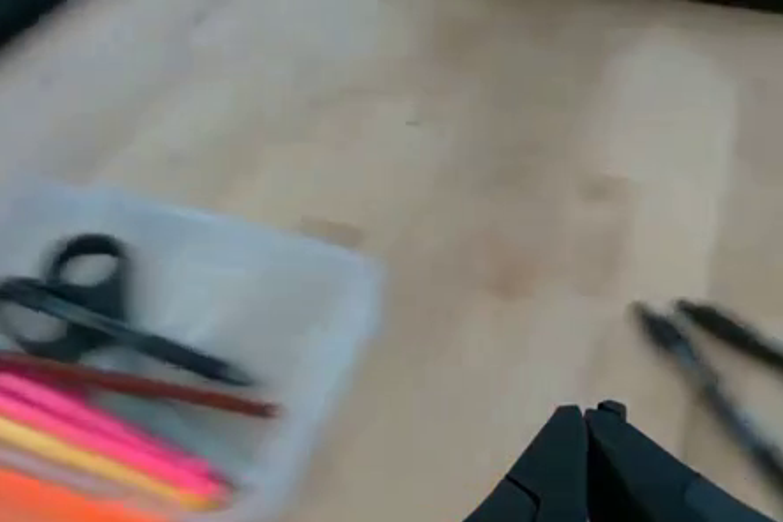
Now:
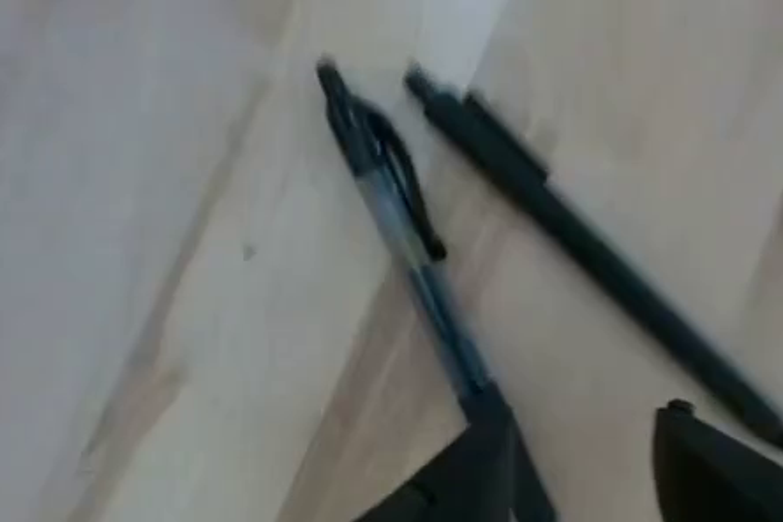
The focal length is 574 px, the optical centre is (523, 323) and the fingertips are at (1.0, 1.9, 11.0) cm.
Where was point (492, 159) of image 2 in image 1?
[729, 333]
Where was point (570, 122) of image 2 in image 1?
[762, 310]
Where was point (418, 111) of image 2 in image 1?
[686, 317]
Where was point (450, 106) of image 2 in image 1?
[703, 310]
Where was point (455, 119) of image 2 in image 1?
[708, 315]
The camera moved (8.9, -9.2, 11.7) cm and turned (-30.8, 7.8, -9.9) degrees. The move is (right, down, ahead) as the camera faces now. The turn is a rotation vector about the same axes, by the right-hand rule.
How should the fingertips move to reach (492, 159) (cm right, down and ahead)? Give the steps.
Same point in image 1: (729, 333)
Lens distortion: small
With the camera's turn undone = (729, 333) rotated by (30.8, -7.8, 9.9) degrees = (687, 37)
Parallax in x = 687 - 492 = 195 px
Pixels from centre = 687 - 523 = 164 px
Depth = (focal length × move right - pixels from centre × move ahead) / parallax = (574 × 8.9 - 164 × 11.7) / 195 = (5108.6 - 1918.8) / 195 = 3189.8 / 195 = 16.4 cm
Right of the camera = (x - centre x) × depth / focal length = (492 - 523) × 16.4 / 574 = -0.9 cm
Down from the camera = (y - centre y) × depth / focal length = (159 - 323) × 16.4 / 574 = -4.7 cm
From the fingertips = (right, down, depth) - fingertips = (-0.9, -4.7, 16.4) - (1.0, 1.9, 11.0) = (-1.9, -6.6, 5.4) cm
Would the fingertips close on that exact spot? no
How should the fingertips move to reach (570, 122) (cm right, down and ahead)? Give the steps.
Same point in image 1: (762, 310)
Lens distortion: small
With the camera's turn undone = (762, 310) rotated by (30.8, -7.8, 9.9) degrees = (729, 17)
Parallax in x = 729 - 570 = 159 px
Pixels from centre = 729 - 523 = 206 px
Depth = (focal length × move right - pixels from centre × move ahead) / parallax = (574 × 8.9 - 206 × 11.7) / 159 = (5108.6 - 2410.2) / 159 = 2698.4 / 159 = 17.0 cm
Right of the camera = (x - centre x) × depth / focal length = (570 - 523) × 17.0 / 574 = 1.4 cm
Down from the camera = (y - centre y) × depth / focal length = (122 - 323) × 17.0 / 574 = -6.0 cm
From the fingertips = (right, down, depth) - fingertips = (1.4, -6.0, 17.0) - (1.0, 1.9, 11.0) = (0.4, -7.9, 6.0) cm
Would the fingertips close on that exact spot? no
